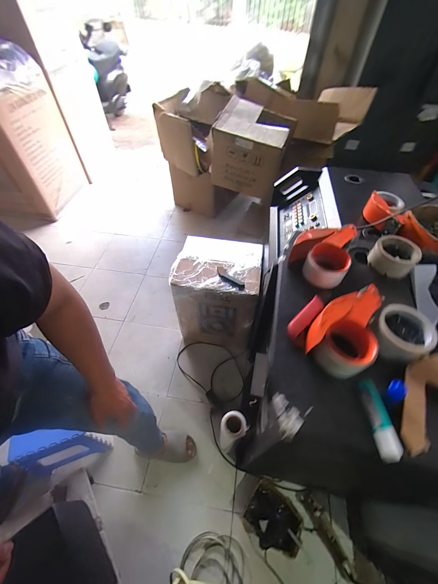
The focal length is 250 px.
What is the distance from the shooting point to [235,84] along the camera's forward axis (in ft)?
6.563

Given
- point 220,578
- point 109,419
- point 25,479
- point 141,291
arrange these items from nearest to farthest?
point 109,419 < point 220,578 < point 25,479 < point 141,291

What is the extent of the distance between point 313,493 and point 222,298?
0.971 m

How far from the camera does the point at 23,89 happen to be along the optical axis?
1.616 meters

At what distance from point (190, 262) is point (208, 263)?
8.8cm

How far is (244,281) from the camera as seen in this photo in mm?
1101

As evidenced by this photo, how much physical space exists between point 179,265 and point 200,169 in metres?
1.187

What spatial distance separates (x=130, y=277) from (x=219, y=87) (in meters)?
1.711

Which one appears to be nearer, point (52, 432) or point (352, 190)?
point (52, 432)

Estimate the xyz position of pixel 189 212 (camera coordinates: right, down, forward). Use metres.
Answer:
(-0.281, -0.759, 2.370)

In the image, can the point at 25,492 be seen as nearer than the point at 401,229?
No

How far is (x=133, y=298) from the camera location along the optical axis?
5.704 feet

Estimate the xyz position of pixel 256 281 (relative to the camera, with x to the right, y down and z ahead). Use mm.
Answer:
(168, -46, 1112)

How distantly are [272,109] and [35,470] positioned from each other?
2.450 meters

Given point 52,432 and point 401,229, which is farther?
point 52,432

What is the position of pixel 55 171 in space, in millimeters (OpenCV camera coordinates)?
(-1432, -1057, 2170)

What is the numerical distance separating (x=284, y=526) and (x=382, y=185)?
1415mm

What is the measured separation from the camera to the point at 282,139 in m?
1.561

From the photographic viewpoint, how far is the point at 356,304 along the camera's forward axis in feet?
1.437

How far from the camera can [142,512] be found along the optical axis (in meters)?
1.064

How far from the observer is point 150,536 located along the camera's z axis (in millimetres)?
1016

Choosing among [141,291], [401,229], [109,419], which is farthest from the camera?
[141,291]

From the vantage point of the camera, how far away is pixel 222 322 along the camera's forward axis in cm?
125.3
